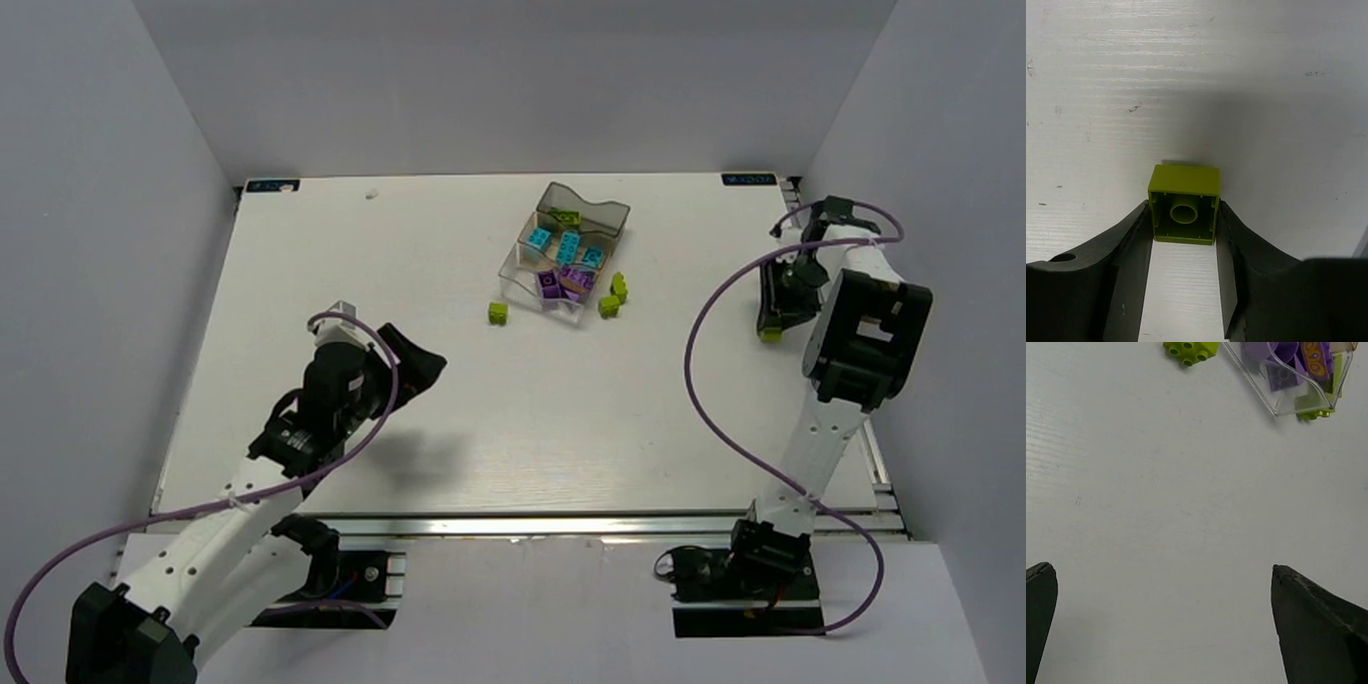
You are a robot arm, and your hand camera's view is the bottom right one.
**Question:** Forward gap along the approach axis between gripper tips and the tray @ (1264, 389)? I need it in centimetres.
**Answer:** 28.8 cm in the pointing direction.

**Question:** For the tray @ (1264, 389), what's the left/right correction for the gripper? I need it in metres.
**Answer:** Maybe 0.095 m right.

